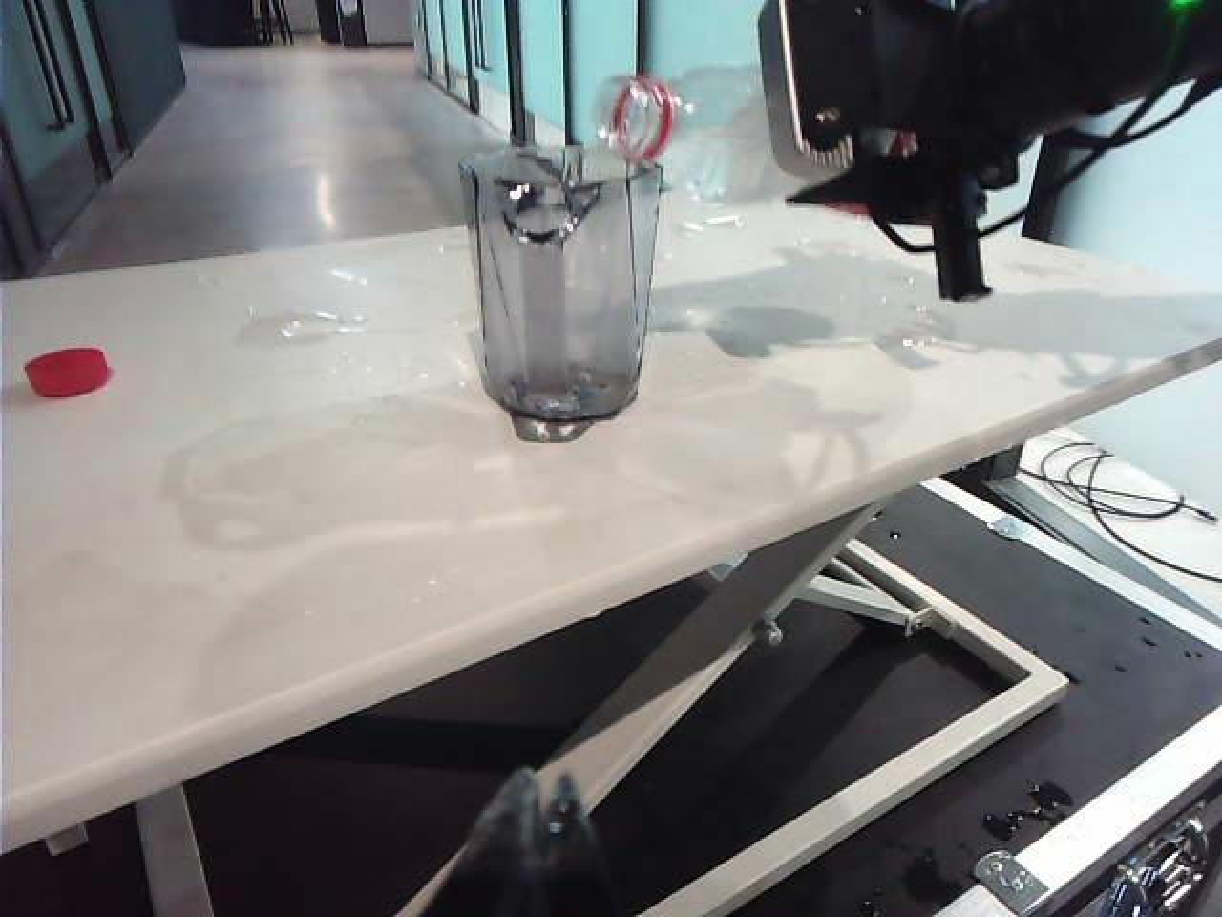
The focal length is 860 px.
How much jaw opening does the mug require, in centimetres? A rough figure will do. Just the number.

7

In terms of depth, which comes first from the camera: the mug or the red cap?

mug

How long is it, the mug, in centimetres? A rough figure will do. Just the number.

12

